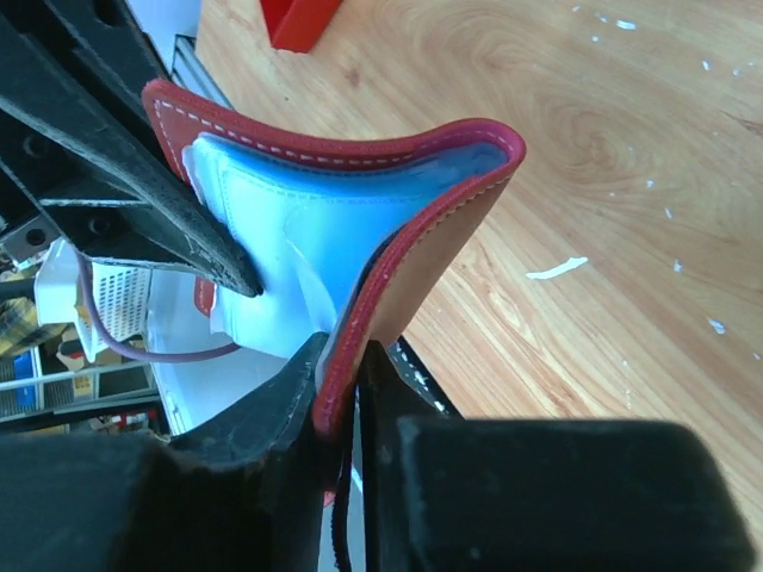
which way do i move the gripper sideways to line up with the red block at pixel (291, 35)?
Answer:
Left.
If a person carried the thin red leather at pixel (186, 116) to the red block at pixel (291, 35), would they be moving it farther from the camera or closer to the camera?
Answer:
Farther.
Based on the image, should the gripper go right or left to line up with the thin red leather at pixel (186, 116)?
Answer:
Left.
